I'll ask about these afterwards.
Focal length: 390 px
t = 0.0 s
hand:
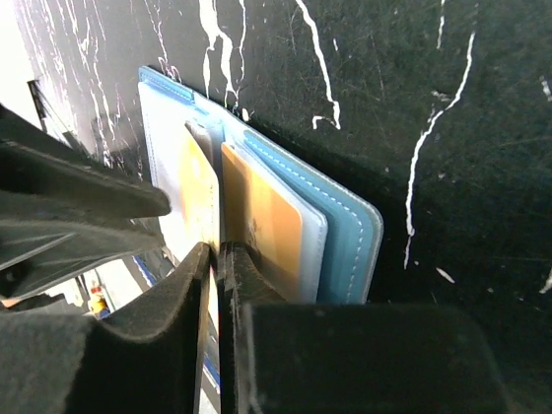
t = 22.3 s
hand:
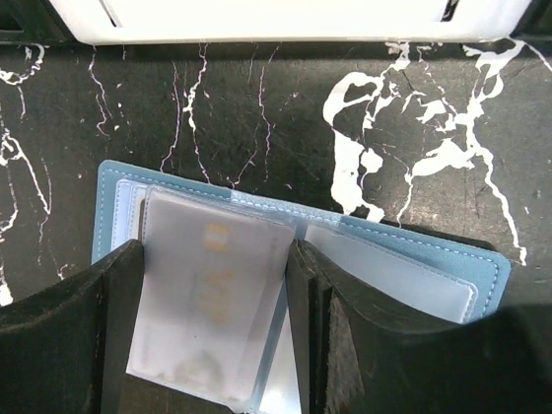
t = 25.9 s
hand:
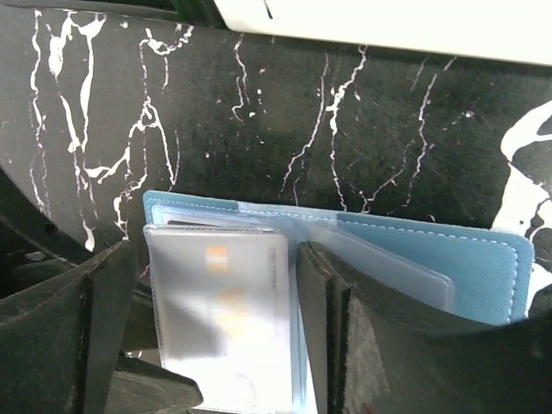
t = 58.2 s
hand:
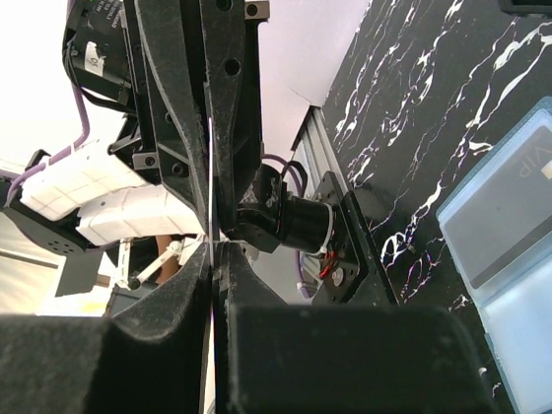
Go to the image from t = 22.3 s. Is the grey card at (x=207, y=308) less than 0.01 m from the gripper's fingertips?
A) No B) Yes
A
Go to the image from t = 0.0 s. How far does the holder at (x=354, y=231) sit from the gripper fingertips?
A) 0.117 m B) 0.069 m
B
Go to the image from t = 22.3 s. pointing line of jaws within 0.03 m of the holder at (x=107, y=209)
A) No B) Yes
A
